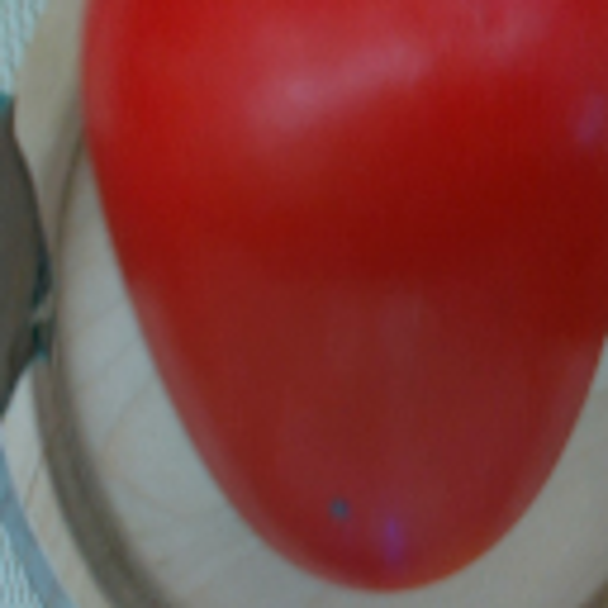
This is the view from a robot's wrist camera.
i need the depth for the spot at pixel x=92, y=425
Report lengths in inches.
3.8 in
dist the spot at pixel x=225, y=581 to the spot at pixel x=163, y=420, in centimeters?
2.7 cm
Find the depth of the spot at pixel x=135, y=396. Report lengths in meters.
0.095 m
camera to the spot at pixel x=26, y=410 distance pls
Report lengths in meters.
0.090 m
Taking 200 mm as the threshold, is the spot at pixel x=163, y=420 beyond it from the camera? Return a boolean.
False
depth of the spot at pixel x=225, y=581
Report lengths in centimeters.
10.6 cm
